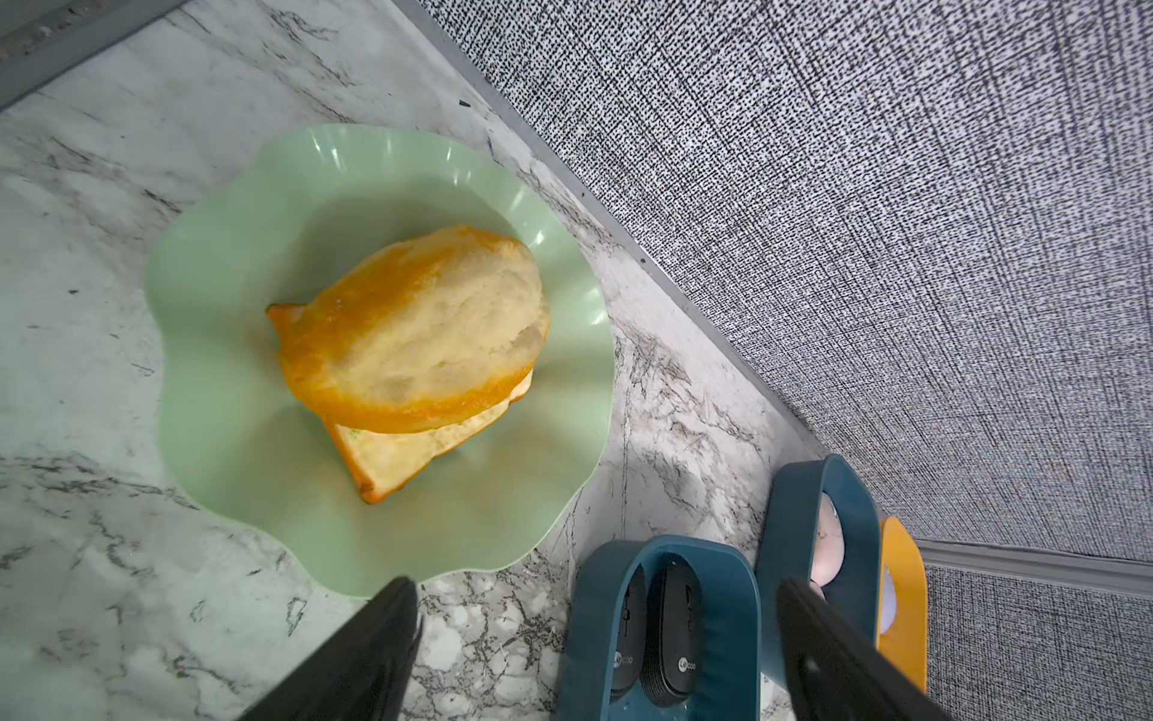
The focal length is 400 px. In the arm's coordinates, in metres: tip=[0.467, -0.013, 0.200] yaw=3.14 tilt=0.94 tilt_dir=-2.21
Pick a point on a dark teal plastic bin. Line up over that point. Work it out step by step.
Dark teal plastic bin: at (726, 697)
Going straight down, the gripper lands at: (409, 531)
Offset right in the picture ≈ 0.250 m
Offset up in the picture ≈ -0.136 m
Picture right, in the arm's axes = (cos(yaw), sin(yaw)) = (cos(3.14), sin(3.14)) = (-1.000, 0.002)
Picture up, in the arm's axes = (-sin(yaw), cos(yaw)) = (-0.002, -1.000)
Move = offset right × picture right + offset up × picture up = 0.250 × (-1.000, 0.002) + (-0.136) × (-0.002, -1.000) = (-0.250, 0.137) m
Target = tip + move = (0.467, -0.013) + (-0.250, 0.137) = (0.217, 0.124) m
Length of the move = √((-0.250)² + 0.137²) = 0.285 m
Lined up to begin with (within 0.02 m)? 0.285 ≥ 0.02, so no
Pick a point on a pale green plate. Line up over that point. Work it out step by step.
Pale green plate: at (338, 191)
Going straight down, the gripper lands at: (409, 531)
Offset right in the picture ≈ -0.051 m
Offset up in the picture ≈ 0.159 m
Picture right, in the arm's axes = (cos(yaw), sin(yaw)) = (cos(3.14), sin(3.14)) = (-1.000, 0.002)
Picture up, in the arm's axes = (-sin(yaw), cos(yaw)) = (-0.002, -1.000)
Move = offset right × picture right + offset up × picture up = -0.051 × (-1.000, 0.002) + 0.159 × (-0.002, -1.000) = (0.051, -0.159) m
Target = tip + move = (0.467, -0.013) + (0.051, -0.159) = (0.518, -0.172) m
Length of the move = √(0.051² + (-0.159)²) = 0.167 m
Lined up to begin with (within 0.02 m)? 0.167 ≥ 0.02, so no
